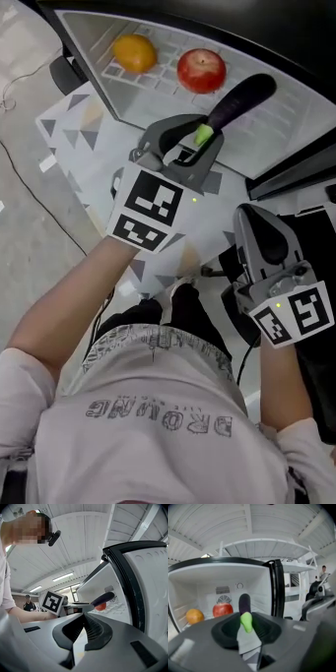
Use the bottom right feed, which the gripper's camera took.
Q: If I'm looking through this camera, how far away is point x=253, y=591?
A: Roughly 291 millimetres from the viewpoint.
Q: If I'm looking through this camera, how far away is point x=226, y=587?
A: Roughly 299 millimetres from the viewpoint.
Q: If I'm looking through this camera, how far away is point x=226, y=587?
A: Roughly 298 millimetres from the viewpoint.
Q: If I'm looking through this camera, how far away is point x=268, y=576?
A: Roughly 195 millimetres from the viewpoint.
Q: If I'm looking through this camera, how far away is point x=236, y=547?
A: Roughly 694 millimetres from the viewpoint.
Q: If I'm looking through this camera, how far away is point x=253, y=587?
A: Roughly 290 millimetres from the viewpoint.
